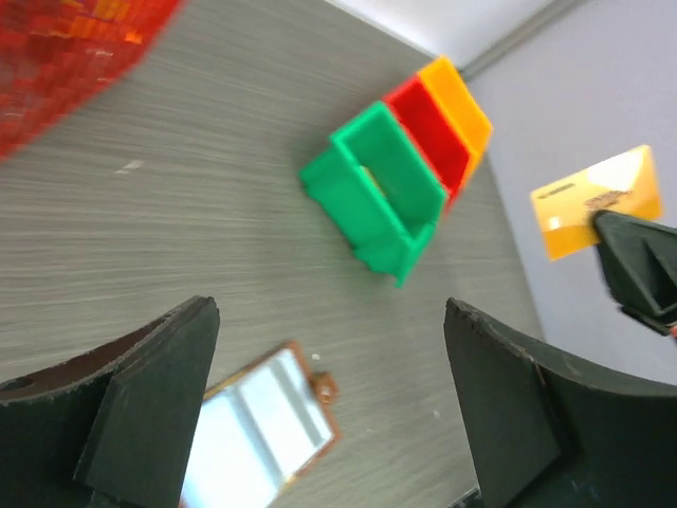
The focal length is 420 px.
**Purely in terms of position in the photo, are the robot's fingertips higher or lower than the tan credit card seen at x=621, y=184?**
The robot's fingertips are lower in the photo.

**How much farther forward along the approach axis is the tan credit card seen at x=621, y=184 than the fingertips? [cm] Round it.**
The tan credit card seen at x=621, y=184: 13 cm.

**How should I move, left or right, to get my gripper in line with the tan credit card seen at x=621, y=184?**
Right, no doubt.

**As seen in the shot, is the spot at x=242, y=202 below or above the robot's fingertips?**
In the shot, the spot at x=242, y=202 is above the robot's fingertips.

